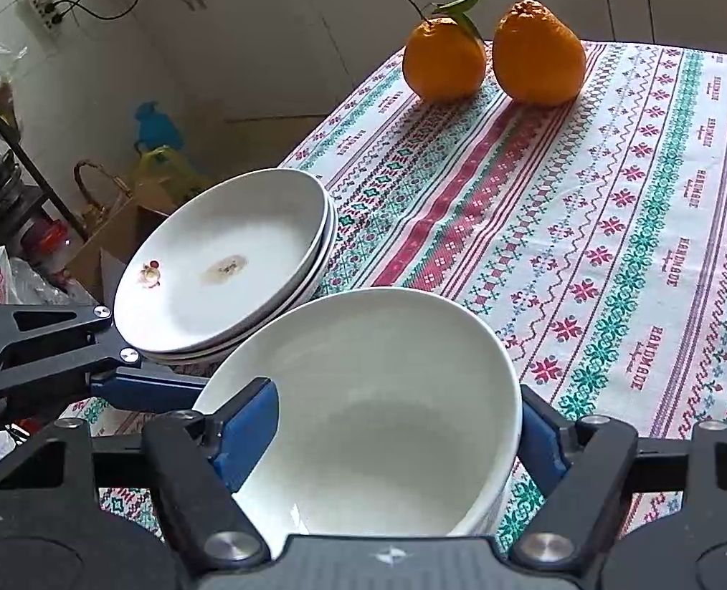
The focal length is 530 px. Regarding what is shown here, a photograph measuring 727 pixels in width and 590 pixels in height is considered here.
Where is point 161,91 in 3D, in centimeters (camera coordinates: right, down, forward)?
(-75.4, -74.1, 177.1)

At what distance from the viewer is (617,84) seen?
1.326 ft

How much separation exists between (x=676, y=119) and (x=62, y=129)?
5.815 feet

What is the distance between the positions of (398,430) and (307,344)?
0.139ft

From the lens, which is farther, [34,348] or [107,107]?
[107,107]

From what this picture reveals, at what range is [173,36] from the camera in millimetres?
1614

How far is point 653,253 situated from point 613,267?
0.028m

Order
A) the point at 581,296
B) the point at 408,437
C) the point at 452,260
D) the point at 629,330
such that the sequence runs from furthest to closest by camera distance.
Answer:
the point at 452,260
the point at 581,296
the point at 629,330
the point at 408,437

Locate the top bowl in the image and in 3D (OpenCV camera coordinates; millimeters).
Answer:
(381, 415), at (6, 40, 174)

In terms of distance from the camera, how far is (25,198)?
1.333 m

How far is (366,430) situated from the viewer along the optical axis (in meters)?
0.174

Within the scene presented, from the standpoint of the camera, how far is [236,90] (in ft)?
5.554

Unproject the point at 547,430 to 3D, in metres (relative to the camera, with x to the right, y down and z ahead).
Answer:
(0.040, 0.030, 0.109)

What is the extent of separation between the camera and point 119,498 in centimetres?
30.6

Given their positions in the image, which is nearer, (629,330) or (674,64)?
(629,330)

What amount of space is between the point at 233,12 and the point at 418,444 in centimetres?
157.1

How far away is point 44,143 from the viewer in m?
1.487

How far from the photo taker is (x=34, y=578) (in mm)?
44
